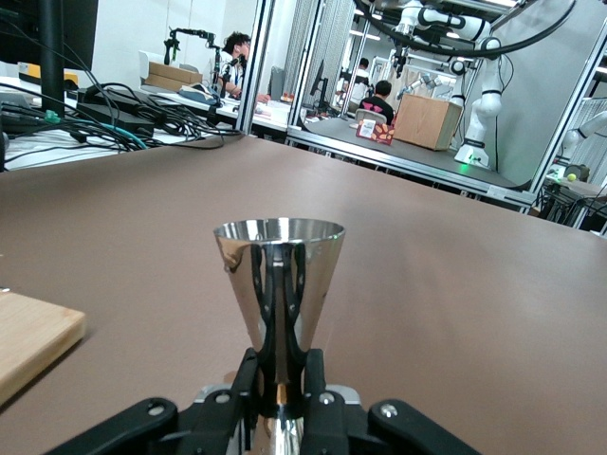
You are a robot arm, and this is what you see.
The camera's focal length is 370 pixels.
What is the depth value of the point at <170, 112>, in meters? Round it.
around 1.00 m
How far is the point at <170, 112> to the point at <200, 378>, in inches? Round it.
around 36 in
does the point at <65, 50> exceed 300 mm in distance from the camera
yep
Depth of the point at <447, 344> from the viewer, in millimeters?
around 350 mm
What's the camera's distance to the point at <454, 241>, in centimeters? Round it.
around 68 cm
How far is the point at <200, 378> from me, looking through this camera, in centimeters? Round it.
around 24 cm
